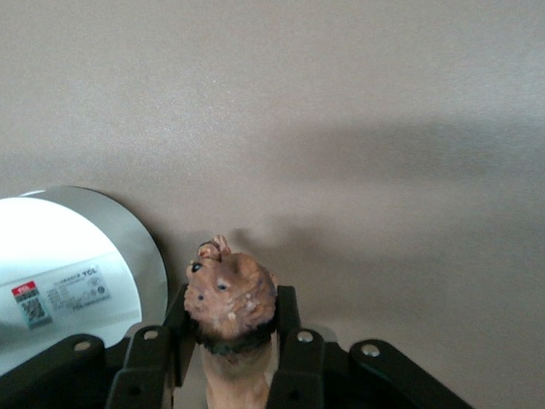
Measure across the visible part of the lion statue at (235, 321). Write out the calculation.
True size ≈ 2.7 cm
Endpoints: (196, 323), (271, 321)
Size in the image = √((271 − 196)² + (323 − 321)²) = 75 px
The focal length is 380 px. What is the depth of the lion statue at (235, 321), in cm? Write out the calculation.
Depth = focal length × true size ÷ size in the image = 380 × 2.7 ÷ 75 = 13.7 cm
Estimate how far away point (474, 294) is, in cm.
19.9
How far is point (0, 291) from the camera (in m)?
0.20
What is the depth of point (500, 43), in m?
0.18
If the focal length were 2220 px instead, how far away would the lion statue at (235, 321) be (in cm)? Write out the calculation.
Depth = focal length × true size ÷ size in the image = 2220 × 2.7 ÷ 75 = 79.9 cm
